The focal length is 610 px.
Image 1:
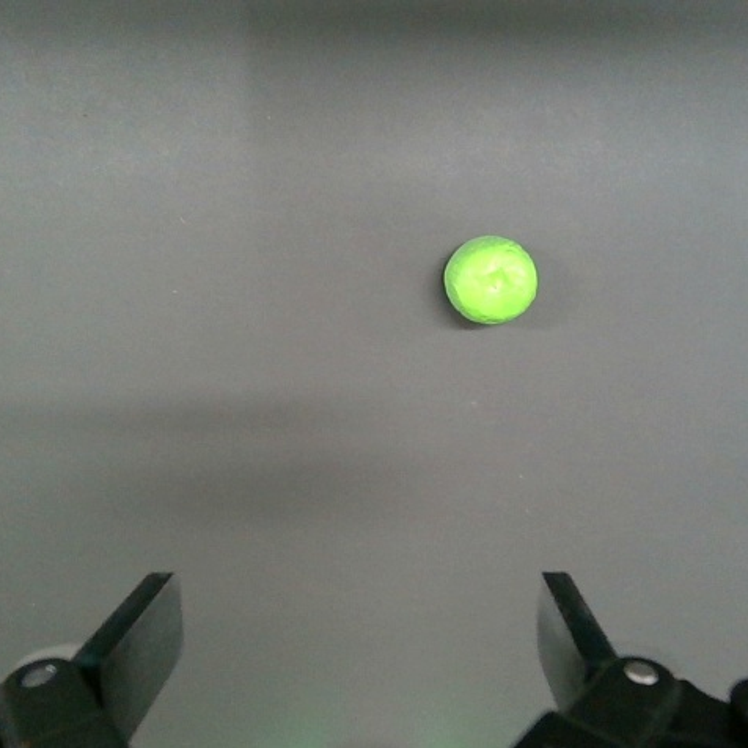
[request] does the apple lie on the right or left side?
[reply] right
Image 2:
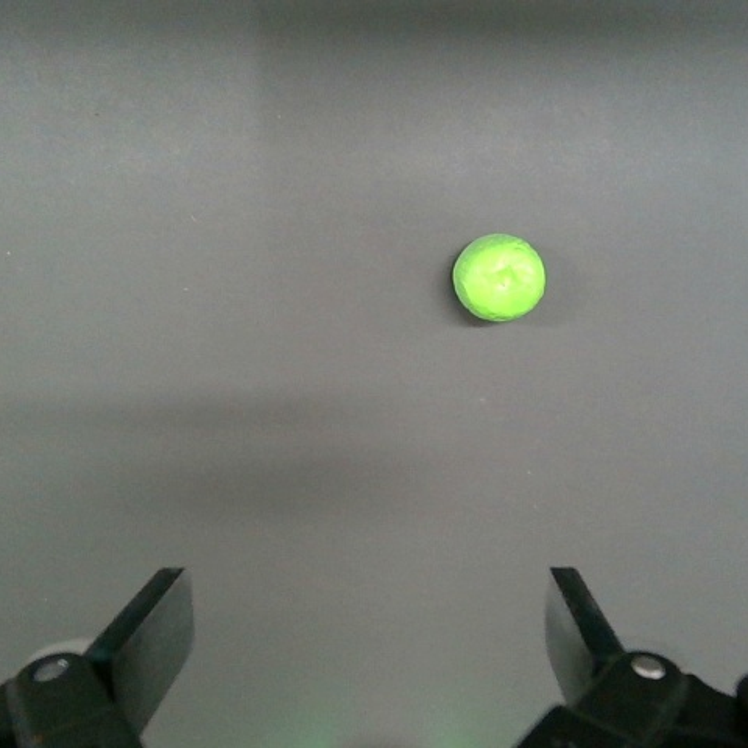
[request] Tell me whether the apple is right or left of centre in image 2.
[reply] right
